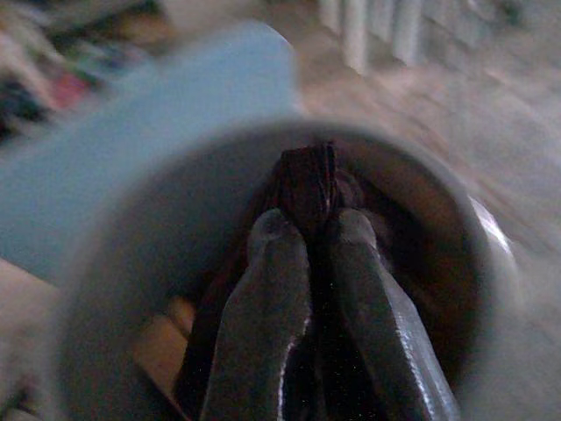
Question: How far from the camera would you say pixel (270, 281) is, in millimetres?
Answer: 64 millimetres

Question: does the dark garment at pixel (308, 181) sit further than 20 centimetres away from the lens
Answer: No

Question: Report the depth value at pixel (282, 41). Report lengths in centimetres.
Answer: 39.9 centimetres

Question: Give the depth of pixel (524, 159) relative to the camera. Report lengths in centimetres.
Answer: 95.6 centimetres

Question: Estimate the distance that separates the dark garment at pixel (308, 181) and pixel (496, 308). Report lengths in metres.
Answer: 0.154 metres

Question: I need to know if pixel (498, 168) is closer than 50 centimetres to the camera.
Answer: No

